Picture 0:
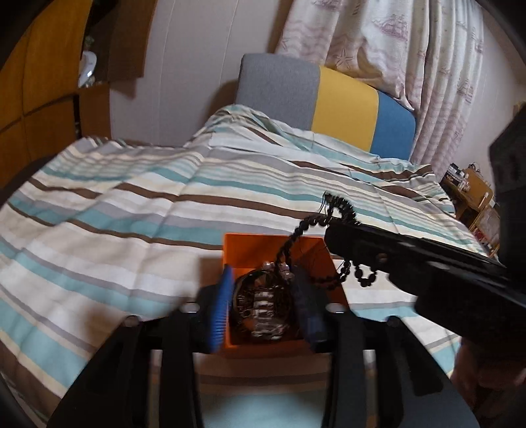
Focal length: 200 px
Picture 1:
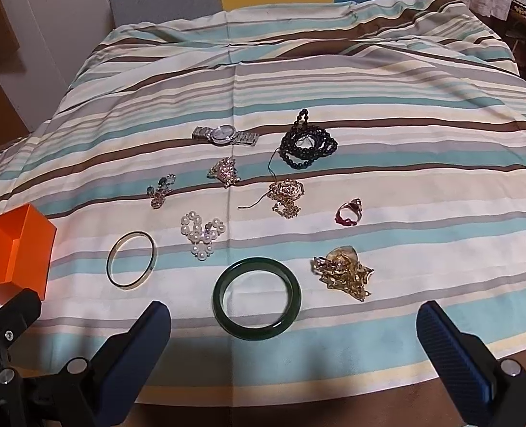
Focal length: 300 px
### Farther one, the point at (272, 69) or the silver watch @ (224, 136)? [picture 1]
The point at (272, 69) is the farther one.

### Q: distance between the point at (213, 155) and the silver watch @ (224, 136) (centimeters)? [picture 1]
Looks like 3.0 cm.

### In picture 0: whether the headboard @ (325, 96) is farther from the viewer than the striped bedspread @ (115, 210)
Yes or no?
yes

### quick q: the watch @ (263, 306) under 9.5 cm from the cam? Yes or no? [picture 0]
no

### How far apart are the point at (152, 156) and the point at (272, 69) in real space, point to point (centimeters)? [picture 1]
Roughly 24.7 cm in a straight line.

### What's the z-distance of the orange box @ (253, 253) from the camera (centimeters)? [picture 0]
Estimated at 20.1 cm.

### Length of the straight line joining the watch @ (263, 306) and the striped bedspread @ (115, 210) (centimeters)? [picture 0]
Straight line: 24.1 cm.

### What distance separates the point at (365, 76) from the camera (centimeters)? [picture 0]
I'd say 85.6 cm.

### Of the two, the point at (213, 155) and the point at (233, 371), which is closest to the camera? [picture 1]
The point at (233, 371) is nearer the lens.

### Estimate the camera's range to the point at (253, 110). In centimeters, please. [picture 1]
The depth is 39.7 cm.

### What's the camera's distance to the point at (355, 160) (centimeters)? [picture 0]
Around 96.0 cm.

